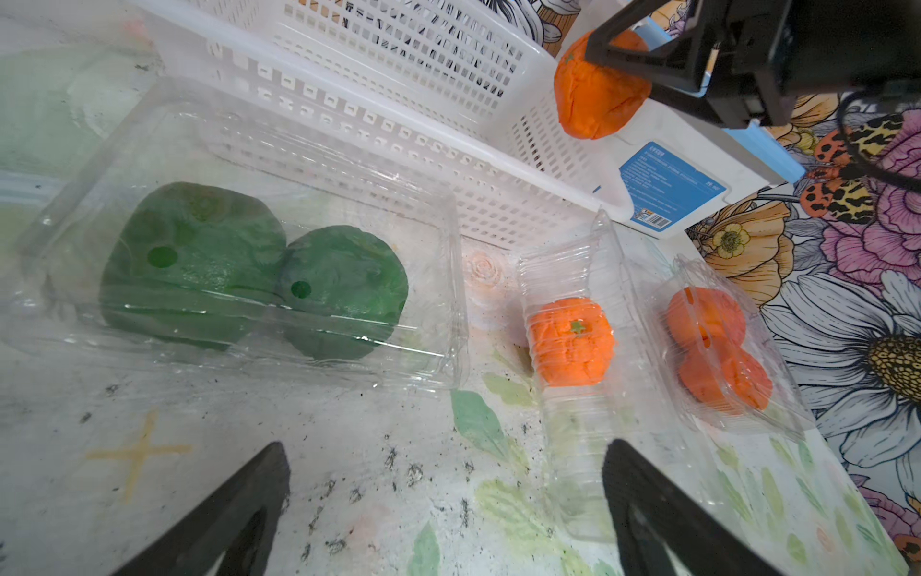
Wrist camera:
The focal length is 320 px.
Counting only the direction the gripper points, the container at 295,171 is ahead of the jaw tips by nineteen centimetres.
With respect to the gripper tips, the lateral displacement of the white perforated basket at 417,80 is four centimetres to the left.
Taken left-right from the claw, the container at 295,171 is located twelve centimetres to the left.
In this camera frame, the fingers aim at the container at 295,171 once they move up.
In the pointing direction, the distance still to close between the jaws and the white perforated basket is thirty-eight centimetres.
In the camera picture, the jaws need to travel toward the white perforated basket by going up.
